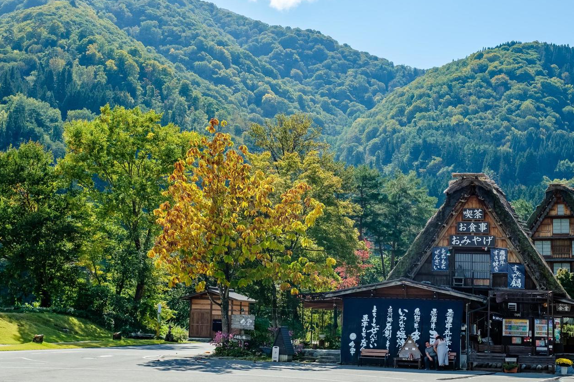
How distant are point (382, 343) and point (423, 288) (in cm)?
325

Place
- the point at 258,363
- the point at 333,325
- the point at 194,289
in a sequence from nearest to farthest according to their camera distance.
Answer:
the point at 258,363
the point at 333,325
the point at 194,289

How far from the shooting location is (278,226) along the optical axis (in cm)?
3409

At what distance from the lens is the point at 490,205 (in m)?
39.5

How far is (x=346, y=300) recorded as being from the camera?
33.3m

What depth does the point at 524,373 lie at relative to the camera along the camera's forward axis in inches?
1215

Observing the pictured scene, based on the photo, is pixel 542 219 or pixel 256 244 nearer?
pixel 256 244

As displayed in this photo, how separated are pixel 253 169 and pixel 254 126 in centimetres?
950

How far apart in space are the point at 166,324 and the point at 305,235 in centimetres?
1792

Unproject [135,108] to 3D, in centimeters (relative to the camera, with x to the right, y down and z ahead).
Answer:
(-1178, -642, 5313)

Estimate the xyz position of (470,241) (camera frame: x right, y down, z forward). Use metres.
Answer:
(10.42, 2.86, 39.14)

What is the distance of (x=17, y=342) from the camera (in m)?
37.6

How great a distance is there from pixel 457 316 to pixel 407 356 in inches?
116

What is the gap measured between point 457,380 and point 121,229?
34877mm

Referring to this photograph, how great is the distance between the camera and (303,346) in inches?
1345

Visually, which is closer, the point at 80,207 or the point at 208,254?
the point at 208,254

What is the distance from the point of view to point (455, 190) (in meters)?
40.7

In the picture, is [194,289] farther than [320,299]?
Yes

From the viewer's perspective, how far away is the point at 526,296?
3414 cm

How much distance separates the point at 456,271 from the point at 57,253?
1063 inches

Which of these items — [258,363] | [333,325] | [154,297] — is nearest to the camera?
[258,363]

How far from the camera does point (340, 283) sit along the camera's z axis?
5917 cm

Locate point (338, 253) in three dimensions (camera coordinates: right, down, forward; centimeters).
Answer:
(416, 509, 5575)
